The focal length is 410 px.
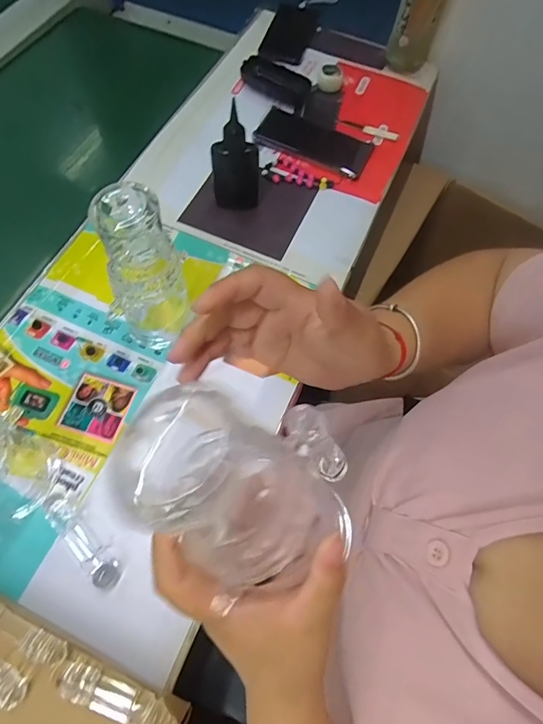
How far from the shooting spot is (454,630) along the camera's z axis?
0.732 feet

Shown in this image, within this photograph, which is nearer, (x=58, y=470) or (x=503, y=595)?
(x=503, y=595)

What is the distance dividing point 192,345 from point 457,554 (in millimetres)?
198

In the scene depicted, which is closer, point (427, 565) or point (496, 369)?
point (427, 565)

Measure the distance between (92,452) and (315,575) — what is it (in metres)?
0.287

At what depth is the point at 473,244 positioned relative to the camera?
33.85 inches

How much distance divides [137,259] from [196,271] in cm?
16.3

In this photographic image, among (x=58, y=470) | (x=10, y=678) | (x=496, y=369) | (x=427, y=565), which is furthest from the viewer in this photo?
(x=58, y=470)

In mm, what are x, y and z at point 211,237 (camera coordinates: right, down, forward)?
(-77, -160, 532)

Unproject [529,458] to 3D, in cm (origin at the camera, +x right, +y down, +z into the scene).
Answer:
(14.8, 5.5, 23.8)

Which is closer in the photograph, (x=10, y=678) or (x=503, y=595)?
(x=503, y=595)

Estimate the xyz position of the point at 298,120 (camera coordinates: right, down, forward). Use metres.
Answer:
(0.041, -0.367, 0.629)

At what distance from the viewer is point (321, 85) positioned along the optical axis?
0.658 metres

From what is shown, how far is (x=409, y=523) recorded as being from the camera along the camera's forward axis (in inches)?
10.75

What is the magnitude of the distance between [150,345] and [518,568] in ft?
1.256

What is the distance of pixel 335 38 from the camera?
70.7 cm

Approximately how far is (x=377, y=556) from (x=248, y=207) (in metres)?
0.452

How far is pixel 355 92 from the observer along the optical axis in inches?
26.11

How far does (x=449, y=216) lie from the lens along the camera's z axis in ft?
2.710

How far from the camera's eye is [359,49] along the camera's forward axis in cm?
69.8

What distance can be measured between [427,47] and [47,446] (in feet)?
2.605

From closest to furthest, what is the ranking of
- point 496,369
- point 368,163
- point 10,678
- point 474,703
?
point 474,703, point 496,369, point 10,678, point 368,163

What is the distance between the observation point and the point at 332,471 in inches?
11.21
